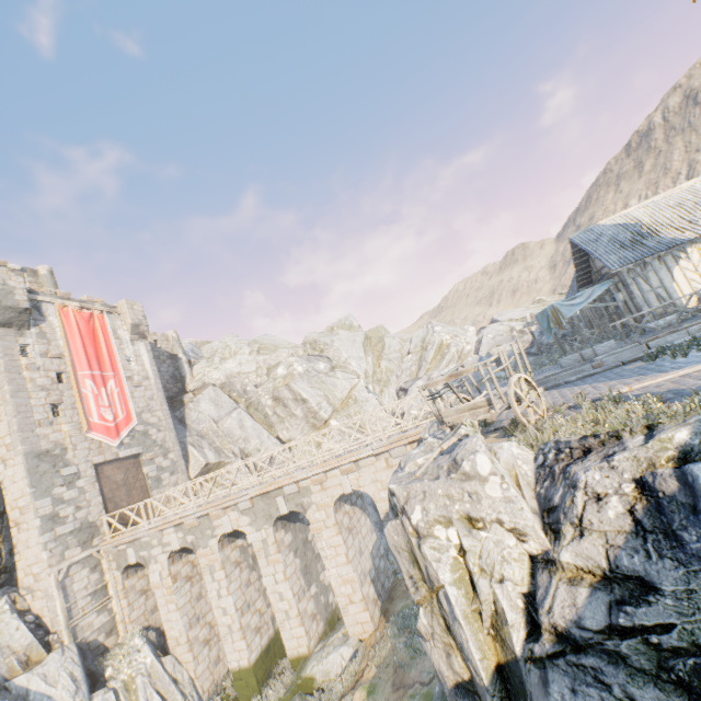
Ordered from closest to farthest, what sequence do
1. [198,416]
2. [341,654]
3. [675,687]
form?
1. [675,687]
2. [341,654]
3. [198,416]

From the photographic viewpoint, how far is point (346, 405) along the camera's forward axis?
1299 inches

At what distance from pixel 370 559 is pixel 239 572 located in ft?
20.6

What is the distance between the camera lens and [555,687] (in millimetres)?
3143

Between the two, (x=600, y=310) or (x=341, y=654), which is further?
(x=600, y=310)

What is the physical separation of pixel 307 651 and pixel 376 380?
23202mm

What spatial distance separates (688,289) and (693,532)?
1992cm

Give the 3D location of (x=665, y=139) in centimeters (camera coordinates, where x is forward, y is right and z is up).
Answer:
(7925, 7120, 4767)

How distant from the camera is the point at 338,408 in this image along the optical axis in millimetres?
32906

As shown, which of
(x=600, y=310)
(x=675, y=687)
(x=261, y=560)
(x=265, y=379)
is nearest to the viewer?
(x=675, y=687)

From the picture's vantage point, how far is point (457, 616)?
13.9ft

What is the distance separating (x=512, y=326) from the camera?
34406mm

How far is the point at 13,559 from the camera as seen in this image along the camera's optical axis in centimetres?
1608

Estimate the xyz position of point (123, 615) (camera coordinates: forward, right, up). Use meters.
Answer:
(17.22, -11.17, -12.99)

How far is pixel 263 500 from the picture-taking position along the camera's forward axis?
15.4 meters

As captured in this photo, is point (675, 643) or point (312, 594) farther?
point (312, 594)

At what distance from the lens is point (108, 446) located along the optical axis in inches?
792

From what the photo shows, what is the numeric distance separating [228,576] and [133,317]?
18400mm

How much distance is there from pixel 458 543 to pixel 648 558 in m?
2.09

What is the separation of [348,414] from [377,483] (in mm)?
18512

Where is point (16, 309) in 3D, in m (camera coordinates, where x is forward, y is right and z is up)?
(18.14, -17.26, 2.13)

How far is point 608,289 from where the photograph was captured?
18.5m

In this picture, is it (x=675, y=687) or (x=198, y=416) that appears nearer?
(x=675, y=687)
